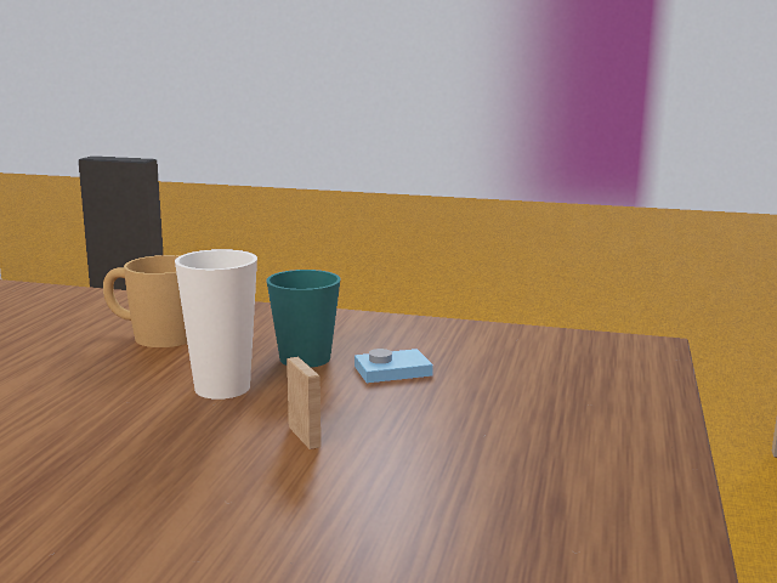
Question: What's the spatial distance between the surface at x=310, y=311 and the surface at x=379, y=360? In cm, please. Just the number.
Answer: 7.5

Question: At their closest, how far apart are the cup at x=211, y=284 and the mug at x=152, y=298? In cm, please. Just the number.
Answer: 8.6

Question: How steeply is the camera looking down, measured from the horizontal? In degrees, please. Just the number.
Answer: 17

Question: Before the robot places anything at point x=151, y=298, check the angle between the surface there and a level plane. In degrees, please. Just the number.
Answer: 87

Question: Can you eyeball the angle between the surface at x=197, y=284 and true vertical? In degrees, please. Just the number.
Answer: 5

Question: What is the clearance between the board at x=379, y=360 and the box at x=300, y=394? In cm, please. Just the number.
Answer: 10.0

